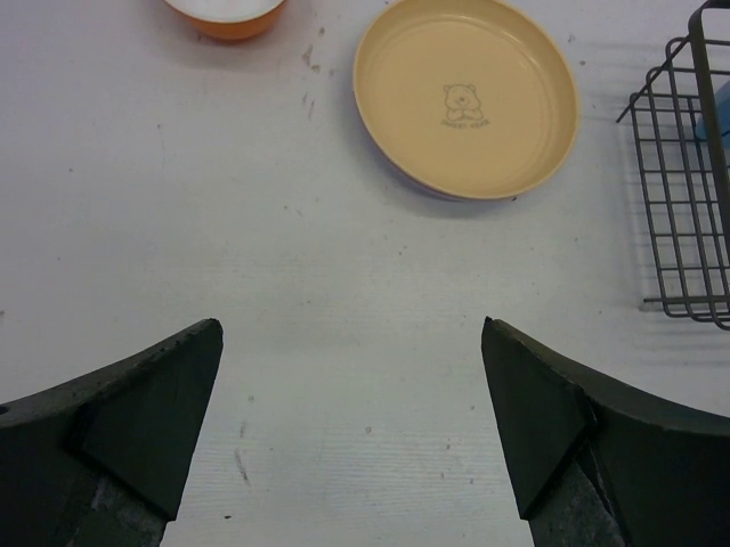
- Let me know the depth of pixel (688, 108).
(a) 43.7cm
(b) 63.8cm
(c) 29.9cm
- a
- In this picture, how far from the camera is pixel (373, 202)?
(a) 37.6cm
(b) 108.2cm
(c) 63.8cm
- a
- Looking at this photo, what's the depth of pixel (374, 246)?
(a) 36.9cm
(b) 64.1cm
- a
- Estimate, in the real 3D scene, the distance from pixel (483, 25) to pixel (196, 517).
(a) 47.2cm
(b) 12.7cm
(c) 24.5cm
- a
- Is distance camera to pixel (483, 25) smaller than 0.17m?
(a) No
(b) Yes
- a
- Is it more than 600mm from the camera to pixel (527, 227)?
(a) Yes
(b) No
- b
